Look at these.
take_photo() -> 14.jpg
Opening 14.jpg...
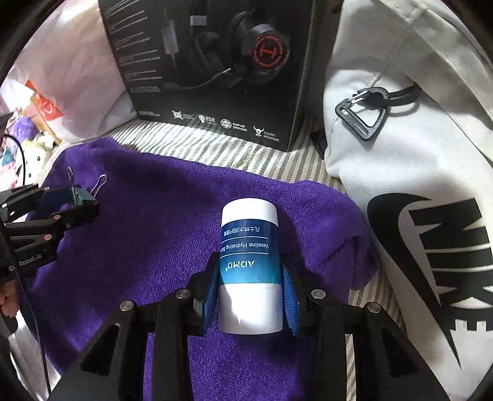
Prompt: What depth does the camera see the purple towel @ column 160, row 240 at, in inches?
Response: Approx. 5.1 inches.

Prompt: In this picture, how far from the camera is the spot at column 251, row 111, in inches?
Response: Approx. 5.9 inches.

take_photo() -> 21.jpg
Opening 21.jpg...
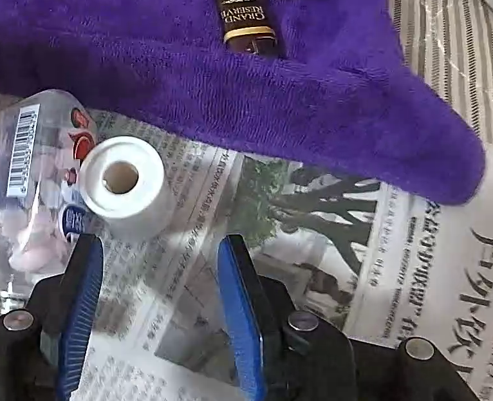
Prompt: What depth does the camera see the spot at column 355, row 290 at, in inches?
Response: Approx. 5.5 inches.

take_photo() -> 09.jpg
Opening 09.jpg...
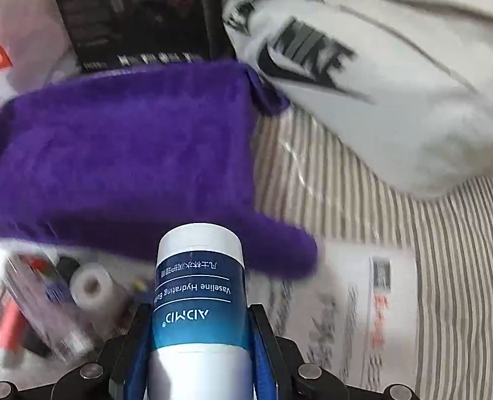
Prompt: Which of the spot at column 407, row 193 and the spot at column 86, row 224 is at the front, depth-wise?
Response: The spot at column 86, row 224.

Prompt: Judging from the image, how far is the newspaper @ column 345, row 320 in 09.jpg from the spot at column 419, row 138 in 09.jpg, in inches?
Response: Approx. 5.3 inches.

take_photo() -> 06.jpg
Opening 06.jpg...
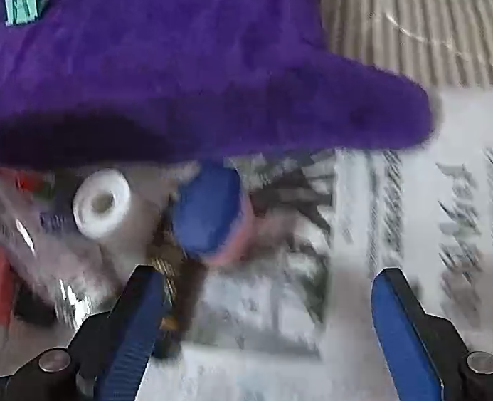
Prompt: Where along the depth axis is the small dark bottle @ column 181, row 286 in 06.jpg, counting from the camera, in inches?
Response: Approx. 7.1 inches.

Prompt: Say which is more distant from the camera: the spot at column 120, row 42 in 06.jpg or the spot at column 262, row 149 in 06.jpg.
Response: The spot at column 120, row 42 in 06.jpg.

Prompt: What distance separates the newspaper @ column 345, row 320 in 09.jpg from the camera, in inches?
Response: Approx. 6.7 inches.

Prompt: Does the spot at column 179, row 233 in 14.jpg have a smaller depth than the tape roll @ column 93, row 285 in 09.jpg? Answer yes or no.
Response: Yes.

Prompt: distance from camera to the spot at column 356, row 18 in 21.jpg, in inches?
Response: Approx. 5.9 inches.

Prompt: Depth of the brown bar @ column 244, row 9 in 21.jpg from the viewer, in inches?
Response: Approx. 6.5 inches.

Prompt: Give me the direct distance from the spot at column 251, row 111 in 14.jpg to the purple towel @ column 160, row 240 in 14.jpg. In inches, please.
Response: Approx. 5.1 inches.

